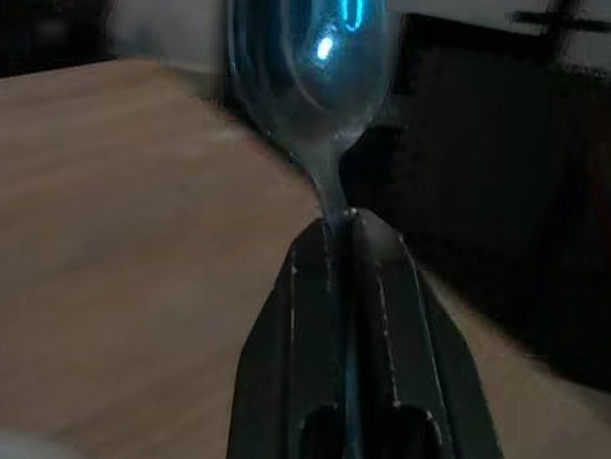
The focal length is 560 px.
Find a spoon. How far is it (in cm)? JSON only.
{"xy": [308, 54], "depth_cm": 11.5}
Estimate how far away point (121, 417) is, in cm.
26.7
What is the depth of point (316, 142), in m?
0.119
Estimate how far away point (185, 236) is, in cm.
39.0
